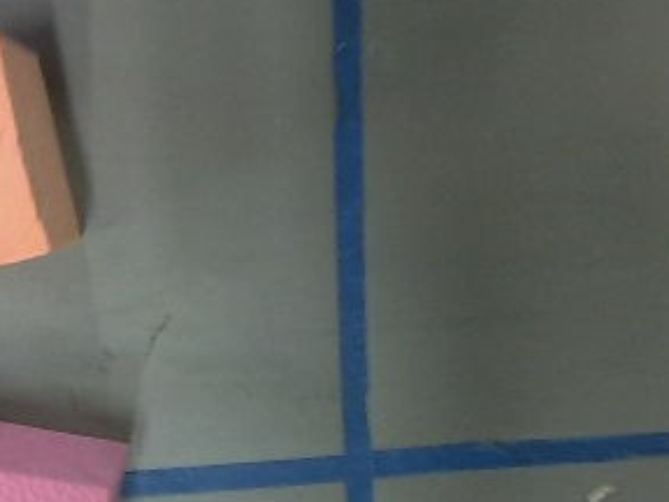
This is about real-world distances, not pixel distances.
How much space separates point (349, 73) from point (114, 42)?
0.080 meters

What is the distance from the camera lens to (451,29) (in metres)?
0.378

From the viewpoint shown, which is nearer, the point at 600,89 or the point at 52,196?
the point at 52,196

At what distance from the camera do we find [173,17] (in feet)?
1.210

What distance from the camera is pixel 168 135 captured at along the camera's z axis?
37.2 cm

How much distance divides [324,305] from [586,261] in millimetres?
95

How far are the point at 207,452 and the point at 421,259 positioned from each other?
102 mm

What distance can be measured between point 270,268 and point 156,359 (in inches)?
2.01

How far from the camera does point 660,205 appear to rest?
39.0 centimetres

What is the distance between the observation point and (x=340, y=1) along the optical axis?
37.3 centimetres

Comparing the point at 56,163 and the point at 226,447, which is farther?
the point at 226,447

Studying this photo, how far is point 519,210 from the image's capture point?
1.264ft

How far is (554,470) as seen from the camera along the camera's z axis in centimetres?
39.5

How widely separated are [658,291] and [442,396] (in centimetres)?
8.6

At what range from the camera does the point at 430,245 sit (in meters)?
0.383

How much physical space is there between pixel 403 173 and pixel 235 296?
72 millimetres

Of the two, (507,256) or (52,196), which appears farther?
(507,256)

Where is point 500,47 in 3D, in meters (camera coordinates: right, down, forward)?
(0.057, -0.070, 0.380)

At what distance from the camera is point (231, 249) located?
377 millimetres

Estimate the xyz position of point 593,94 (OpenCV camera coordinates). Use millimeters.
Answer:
(90, -55, 384)

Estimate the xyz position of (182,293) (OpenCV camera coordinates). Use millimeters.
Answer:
(-53, 15, 377)
